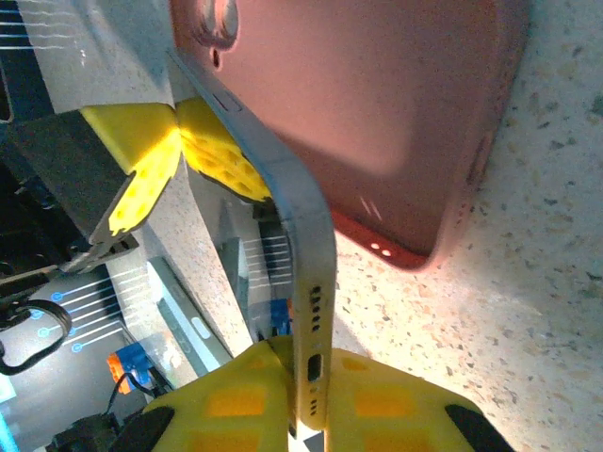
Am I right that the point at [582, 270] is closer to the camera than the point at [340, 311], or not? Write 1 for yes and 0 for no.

1

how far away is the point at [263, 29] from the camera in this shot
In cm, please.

13.6 centimetres, roughly.

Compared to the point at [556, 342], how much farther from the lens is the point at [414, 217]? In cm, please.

That's about 2.2 centimetres.

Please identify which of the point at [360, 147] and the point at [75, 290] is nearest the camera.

That would be the point at [360, 147].

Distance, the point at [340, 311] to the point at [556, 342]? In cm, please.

Somewhere around 7.9 centimetres.

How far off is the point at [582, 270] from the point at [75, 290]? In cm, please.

I'd say 81.1 centimetres.

